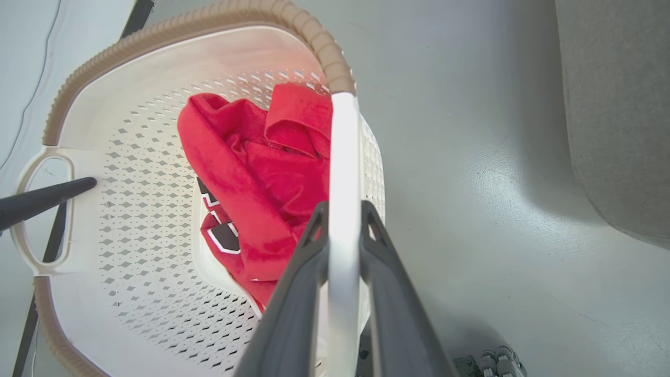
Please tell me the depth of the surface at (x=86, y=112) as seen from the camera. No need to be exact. 22 cm
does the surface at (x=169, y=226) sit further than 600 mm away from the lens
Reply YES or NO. NO
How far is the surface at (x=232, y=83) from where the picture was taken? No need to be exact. 20 cm
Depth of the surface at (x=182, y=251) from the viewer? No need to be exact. 30 cm
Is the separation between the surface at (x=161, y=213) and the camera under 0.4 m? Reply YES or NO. YES
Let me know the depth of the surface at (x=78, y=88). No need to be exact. 20 cm
